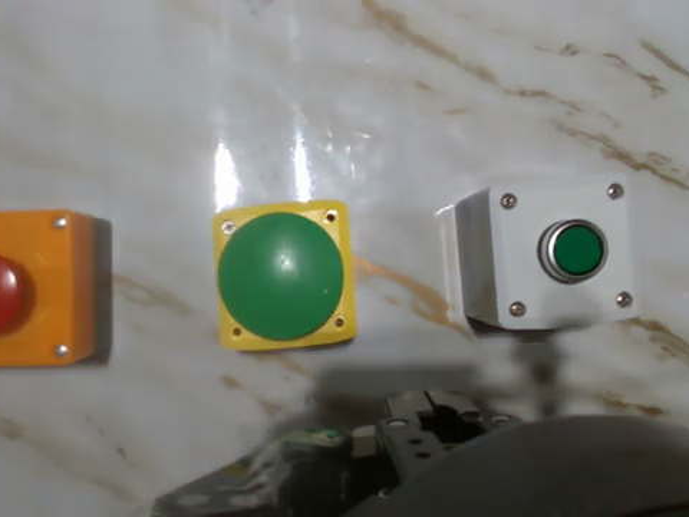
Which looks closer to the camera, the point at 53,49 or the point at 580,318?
the point at 580,318

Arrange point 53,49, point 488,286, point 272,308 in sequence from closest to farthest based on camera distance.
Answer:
point 272,308
point 488,286
point 53,49

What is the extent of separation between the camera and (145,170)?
1.274 feet

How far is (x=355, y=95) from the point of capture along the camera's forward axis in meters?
0.395

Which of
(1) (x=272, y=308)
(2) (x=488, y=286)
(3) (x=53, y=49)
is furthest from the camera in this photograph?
(3) (x=53, y=49)

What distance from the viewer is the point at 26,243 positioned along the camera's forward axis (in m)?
0.321

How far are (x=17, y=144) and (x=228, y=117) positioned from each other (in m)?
0.128

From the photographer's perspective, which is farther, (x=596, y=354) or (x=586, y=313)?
(x=596, y=354)

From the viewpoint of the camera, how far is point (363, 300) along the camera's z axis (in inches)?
15.55

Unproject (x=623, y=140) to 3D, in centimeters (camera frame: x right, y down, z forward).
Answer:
(16.8, -7.1, 40.3)

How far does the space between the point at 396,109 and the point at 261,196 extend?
0.097 meters

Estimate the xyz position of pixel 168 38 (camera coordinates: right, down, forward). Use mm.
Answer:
(-106, -133, 390)

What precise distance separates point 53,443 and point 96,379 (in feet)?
0.150

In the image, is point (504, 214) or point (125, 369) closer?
point (504, 214)

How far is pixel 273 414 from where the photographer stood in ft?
1.284

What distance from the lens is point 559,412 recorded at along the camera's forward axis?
0.401m

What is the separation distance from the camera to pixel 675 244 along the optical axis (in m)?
0.404

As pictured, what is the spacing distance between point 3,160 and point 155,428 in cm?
18.6

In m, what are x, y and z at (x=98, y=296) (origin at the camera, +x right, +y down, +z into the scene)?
(-0.148, 0.023, 0.384)

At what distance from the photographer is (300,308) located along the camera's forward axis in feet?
1.008

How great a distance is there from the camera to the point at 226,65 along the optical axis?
391 millimetres

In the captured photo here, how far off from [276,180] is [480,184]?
12.4cm

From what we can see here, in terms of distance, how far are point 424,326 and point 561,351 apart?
0.084m
